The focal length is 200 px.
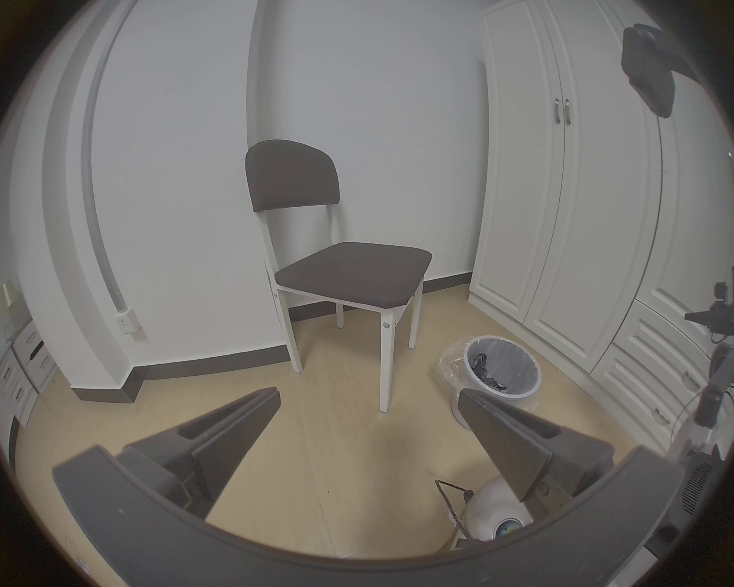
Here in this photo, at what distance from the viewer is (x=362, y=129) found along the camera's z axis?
72.3 centimetres

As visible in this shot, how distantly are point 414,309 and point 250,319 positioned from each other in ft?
2.053

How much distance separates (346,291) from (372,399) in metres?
0.435

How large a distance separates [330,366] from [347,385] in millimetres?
123

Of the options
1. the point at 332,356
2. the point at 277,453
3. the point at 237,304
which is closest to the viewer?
the point at 277,453

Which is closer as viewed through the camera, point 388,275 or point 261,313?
point 388,275

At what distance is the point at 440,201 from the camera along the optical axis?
40.07 inches

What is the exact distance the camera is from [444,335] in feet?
3.026

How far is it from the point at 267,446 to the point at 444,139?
60.25 inches

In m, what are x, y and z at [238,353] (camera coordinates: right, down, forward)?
(-0.516, 0.238, 0.687)

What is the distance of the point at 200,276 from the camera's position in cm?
52.6

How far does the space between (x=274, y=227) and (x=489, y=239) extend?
1.060m

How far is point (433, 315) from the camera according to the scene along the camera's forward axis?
1076 millimetres

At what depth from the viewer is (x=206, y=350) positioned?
0.635 metres

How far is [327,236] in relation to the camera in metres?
0.895

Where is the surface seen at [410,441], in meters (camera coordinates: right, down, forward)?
(0.129, 0.440, 0.496)

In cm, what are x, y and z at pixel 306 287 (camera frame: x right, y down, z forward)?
(-14.6, -1.5, 46.5)

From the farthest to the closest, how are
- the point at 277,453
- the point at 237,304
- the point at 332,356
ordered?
the point at 332,356 > the point at 237,304 > the point at 277,453

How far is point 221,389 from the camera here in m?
0.628

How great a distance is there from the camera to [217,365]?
2.220 feet

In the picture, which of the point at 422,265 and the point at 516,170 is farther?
the point at 516,170

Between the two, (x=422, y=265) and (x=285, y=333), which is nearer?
(x=422, y=265)

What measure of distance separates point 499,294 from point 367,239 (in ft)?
2.498
